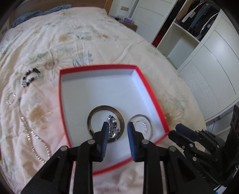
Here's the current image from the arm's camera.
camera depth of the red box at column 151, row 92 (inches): 9
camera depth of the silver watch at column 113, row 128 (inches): 7
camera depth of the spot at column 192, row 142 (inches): 4
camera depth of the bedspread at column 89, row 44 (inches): 11
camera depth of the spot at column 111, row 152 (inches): 6
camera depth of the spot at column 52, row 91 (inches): 7
